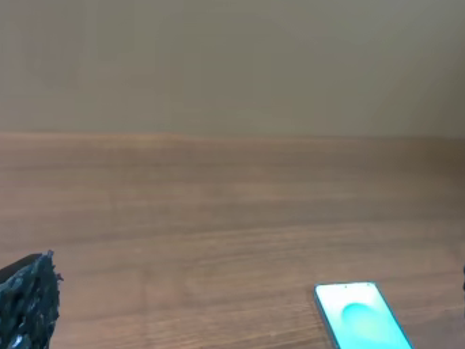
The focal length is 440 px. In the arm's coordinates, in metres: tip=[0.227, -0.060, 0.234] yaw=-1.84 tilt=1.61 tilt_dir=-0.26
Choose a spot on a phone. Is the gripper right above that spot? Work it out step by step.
Phone: pixel (374, 346)
Going straight down, the gripper lands: below the picture
Error right in the picture ≈ 0.141 m
Error up in the picture ≈ 0.201 m
Picture right, in the arm's axes = (cos(yaw), sin(yaw)) = (cos(-1.84), sin(-1.84)) = (-0.266, -0.964)
Picture up, in the arm's axes = (-sin(yaw), cos(yaw)) = (0.964, -0.266)
Move = error right · picture right + error up · picture up = 0.141 · (-0.266, -0.964) + 0.201 · (0.964, -0.266) = (0.156, -0.189) m
Target = tip + move = (0.227, -0.060) + (0.156, -0.189) = (0.383, -0.249) m
Distance to move = √(0.156² + (-0.189)²) = 0.245 m
Lined up (within 0.02 m)? 0.245 ≥ 0.02, so no
